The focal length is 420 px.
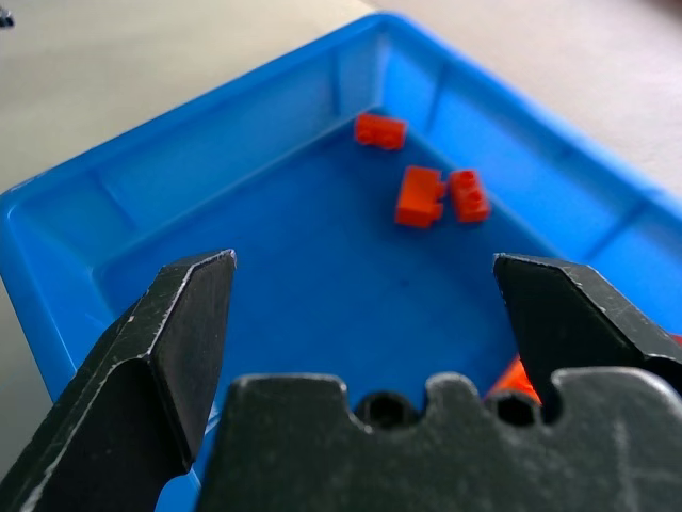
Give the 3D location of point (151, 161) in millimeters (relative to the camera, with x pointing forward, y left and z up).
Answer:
(212, 93, 47)

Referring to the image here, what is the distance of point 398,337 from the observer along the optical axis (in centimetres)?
20.7

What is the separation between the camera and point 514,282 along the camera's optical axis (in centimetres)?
9.2

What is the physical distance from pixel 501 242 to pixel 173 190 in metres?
0.183

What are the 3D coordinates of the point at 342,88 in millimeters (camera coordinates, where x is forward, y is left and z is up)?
(259, -4, 103)

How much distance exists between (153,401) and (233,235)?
185mm

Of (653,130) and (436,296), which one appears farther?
(653,130)

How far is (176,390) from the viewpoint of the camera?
0.064 meters

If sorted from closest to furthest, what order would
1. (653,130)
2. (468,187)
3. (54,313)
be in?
1. (54,313)
2. (468,187)
3. (653,130)

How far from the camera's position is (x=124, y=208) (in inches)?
8.66

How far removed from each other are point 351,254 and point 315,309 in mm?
37

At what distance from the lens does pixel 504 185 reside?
0.763 ft

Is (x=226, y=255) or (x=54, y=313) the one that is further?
(x=54, y=313)

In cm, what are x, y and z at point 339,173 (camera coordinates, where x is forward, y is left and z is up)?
(26.1, -0.2, 5.1)

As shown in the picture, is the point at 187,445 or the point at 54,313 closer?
the point at 187,445

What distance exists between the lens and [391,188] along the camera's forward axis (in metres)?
0.253

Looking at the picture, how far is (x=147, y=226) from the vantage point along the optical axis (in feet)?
0.778

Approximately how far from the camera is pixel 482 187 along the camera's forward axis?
245mm

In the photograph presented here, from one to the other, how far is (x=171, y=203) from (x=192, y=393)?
189 millimetres

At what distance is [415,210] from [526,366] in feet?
0.486

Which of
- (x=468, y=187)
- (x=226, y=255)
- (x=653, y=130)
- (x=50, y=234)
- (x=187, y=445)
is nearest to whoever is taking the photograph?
(x=187, y=445)

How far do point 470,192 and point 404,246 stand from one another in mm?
48

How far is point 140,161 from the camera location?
0.208 meters
